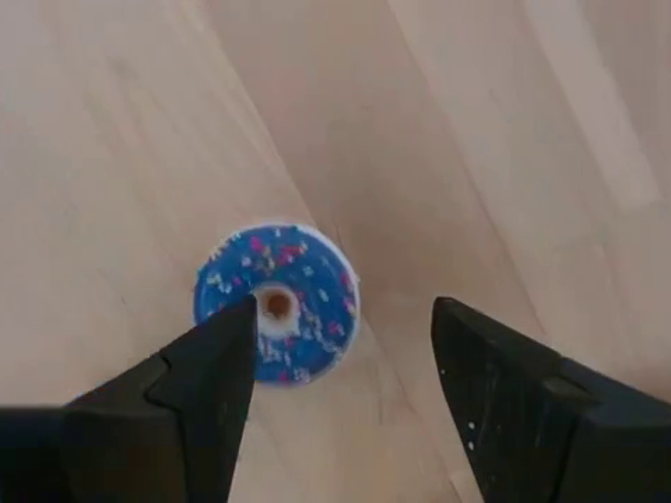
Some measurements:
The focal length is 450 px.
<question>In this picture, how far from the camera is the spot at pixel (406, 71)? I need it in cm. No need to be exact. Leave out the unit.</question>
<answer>13</answer>
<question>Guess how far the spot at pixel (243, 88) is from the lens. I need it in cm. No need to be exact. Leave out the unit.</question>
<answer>13</answer>
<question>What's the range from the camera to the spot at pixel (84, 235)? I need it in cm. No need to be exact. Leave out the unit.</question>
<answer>14</answer>
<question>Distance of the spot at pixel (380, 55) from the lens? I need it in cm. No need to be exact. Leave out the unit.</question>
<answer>13</answer>
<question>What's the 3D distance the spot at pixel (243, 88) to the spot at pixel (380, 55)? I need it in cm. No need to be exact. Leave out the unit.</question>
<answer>4</answer>
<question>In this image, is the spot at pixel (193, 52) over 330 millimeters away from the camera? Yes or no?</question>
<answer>no</answer>
